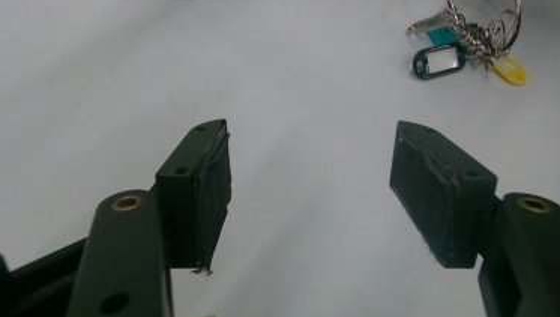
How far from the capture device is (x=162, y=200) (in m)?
0.08

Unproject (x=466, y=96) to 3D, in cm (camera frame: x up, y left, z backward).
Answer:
(4.4, -13.3, -22.6)

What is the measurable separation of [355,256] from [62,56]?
215 mm

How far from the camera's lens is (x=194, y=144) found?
3.55 inches

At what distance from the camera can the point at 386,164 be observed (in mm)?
194

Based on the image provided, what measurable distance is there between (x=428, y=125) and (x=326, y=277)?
0.12m

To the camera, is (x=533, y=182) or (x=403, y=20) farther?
(x=403, y=20)

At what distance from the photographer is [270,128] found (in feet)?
0.65

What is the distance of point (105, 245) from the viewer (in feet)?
0.21

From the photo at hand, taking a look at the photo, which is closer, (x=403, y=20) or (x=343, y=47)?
(x=343, y=47)

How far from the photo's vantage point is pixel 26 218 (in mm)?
162

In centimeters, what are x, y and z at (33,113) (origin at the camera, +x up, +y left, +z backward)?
(2.6, 14.0, -18.8)

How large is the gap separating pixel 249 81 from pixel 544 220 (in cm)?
17.6

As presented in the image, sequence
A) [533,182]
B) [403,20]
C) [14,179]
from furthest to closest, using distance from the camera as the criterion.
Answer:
[403,20] > [533,182] > [14,179]

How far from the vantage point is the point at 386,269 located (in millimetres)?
166

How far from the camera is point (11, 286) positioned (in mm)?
62

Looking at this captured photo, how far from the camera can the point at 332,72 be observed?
0.731 feet

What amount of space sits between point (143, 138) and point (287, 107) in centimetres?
8.7

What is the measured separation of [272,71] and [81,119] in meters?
0.12

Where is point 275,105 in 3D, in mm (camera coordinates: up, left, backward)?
(33, 3, -206)

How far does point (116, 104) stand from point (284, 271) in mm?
137

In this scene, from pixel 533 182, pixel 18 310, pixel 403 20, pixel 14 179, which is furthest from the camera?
pixel 403 20

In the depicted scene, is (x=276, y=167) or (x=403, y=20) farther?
(x=403, y=20)
